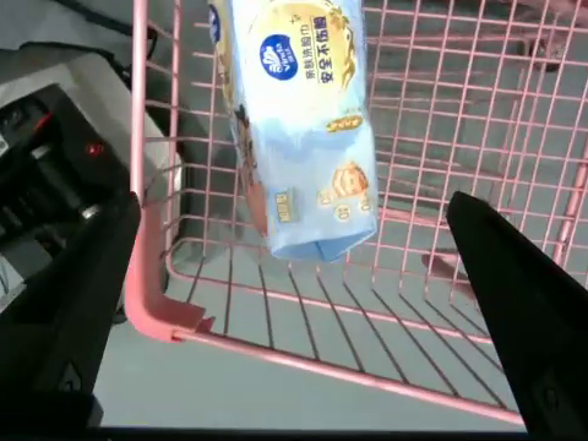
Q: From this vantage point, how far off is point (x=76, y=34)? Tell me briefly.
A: 836 millimetres, roughly.
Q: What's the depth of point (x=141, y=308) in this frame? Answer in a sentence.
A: It's roughly 242 millimetres from the lens.
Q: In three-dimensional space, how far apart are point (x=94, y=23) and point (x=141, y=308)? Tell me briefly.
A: Estimated: 837 millimetres.
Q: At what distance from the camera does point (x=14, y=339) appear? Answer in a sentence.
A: The camera is 75 millimetres from point (x=14, y=339).
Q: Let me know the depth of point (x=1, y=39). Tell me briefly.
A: 846 millimetres.
